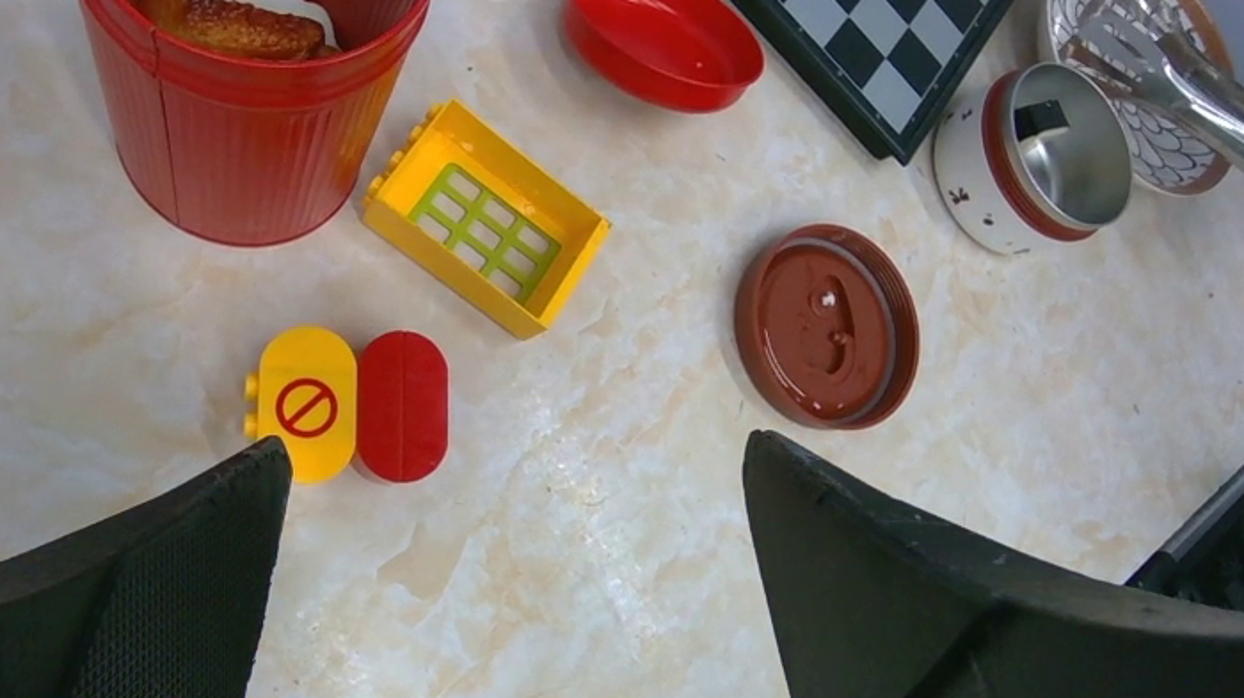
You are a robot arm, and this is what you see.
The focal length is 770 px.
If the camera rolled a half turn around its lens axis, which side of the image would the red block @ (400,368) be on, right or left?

right

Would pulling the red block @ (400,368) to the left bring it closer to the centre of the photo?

no

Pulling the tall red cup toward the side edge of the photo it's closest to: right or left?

left

